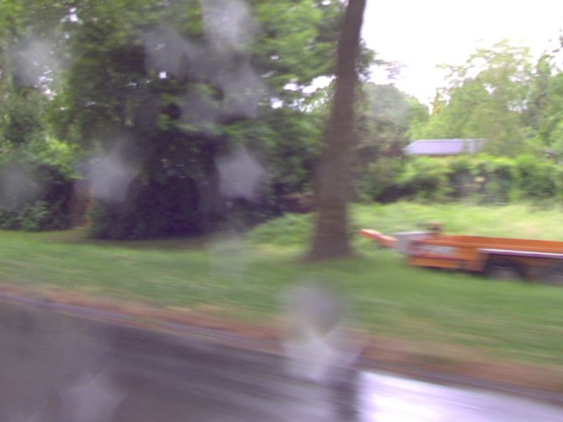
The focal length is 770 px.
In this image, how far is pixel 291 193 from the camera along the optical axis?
29071 millimetres

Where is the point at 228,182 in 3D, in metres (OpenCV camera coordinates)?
(-1.87, -0.94, 26.43)

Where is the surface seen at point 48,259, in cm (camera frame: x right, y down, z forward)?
(-303, 61, 983)

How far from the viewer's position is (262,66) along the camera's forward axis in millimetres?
22742

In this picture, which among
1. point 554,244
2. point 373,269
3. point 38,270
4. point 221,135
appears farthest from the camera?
point 221,135

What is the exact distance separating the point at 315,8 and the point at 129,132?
7.97 meters

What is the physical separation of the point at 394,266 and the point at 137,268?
3.08 metres

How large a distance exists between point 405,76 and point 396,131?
1.96 metres

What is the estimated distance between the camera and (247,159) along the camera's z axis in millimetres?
24488

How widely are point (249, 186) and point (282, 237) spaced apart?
8.07m

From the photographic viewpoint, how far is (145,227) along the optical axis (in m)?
25.8

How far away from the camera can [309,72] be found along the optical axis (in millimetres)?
23252

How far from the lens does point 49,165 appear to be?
3094cm

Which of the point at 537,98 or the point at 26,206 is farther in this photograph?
the point at 537,98

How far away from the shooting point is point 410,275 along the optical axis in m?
8.80

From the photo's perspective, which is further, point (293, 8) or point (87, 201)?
point (87, 201)

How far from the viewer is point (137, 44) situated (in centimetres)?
2375

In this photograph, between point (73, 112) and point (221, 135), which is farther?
point (73, 112)

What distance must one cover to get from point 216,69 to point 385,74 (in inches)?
248

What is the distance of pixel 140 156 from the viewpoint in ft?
75.1

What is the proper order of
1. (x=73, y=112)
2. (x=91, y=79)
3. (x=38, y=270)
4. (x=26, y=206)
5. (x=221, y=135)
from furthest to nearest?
1. (x=26, y=206)
2. (x=73, y=112)
3. (x=91, y=79)
4. (x=221, y=135)
5. (x=38, y=270)

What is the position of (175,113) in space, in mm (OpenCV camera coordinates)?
(-3457, -3049, 24475)

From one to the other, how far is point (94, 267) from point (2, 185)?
24.9m
